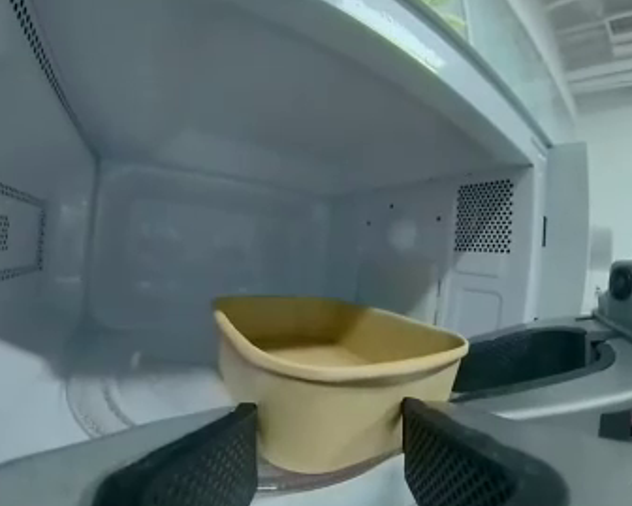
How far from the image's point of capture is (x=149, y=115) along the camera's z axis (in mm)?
164

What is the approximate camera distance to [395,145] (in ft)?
0.598

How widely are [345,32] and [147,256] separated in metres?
0.275

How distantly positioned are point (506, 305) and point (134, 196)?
0.347m

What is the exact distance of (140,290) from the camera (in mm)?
267

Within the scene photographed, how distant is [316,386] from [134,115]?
19.8 cm

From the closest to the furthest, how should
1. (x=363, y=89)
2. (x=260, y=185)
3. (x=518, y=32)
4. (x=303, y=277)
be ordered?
(x=363, y=89) < (x=260, y=185) < (x=303, y=277) < (x=518, y=32)

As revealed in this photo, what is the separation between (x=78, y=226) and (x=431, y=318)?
1.075 ft

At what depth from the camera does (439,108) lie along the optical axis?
0.127 meters

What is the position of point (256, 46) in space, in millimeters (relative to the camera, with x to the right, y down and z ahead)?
(-24, -83, 99)

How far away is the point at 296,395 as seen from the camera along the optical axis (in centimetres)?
9.8

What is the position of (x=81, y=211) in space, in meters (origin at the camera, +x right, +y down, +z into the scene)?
(-0.215, -0.040, 0.219)

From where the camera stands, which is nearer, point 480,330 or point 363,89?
point 363,89

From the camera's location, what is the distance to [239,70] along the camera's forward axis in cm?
11.7

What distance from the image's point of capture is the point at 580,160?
6.54 inches

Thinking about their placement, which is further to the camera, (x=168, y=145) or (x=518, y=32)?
(x=518, y=32)

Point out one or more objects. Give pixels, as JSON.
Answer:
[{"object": "container", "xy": [333, 371]}]

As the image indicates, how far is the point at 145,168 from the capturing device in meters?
0.266
